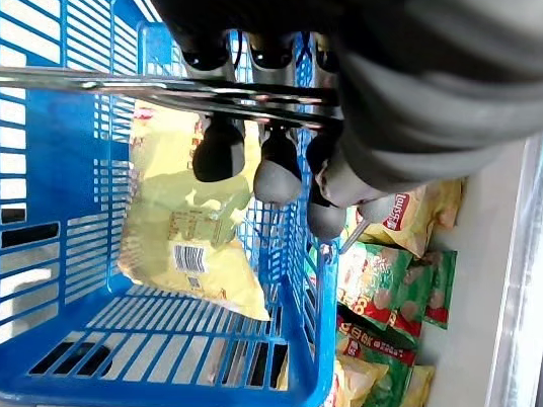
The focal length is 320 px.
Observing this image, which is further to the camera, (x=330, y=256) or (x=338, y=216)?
(x=330, y=256)

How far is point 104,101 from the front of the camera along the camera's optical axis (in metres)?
0.327

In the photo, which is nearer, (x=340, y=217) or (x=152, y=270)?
(x=340, y=217)

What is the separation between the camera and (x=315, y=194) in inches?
4.85

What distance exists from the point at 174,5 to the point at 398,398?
2.387ft

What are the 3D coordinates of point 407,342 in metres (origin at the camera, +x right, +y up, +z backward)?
(0.279, -0.286, -0.631)

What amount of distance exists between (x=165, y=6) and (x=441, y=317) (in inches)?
28.34

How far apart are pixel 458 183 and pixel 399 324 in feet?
1.012

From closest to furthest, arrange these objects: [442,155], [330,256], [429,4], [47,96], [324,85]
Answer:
[429,4], [442,155], [324,85], [330,256], [47,96]

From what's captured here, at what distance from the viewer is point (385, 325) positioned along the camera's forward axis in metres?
0.605

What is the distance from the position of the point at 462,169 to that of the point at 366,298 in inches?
23.10

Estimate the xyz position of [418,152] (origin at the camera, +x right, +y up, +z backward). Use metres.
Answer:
(0.030, 0.010, -0.064)

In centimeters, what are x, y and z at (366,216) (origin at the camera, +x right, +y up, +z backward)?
(4.0, -0.5, -13.1)

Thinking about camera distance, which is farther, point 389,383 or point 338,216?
point 389,383

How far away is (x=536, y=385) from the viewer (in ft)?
1.097

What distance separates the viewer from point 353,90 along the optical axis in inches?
2.53

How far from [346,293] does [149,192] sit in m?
0.469

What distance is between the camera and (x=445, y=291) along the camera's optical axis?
63.4 centimetres

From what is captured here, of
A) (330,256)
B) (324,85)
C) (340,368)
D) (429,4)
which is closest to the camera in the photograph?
(429,4)

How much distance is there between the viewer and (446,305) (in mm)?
631

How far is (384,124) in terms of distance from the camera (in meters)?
0.062

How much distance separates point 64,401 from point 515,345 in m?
0.442

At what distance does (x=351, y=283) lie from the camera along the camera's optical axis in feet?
2.063
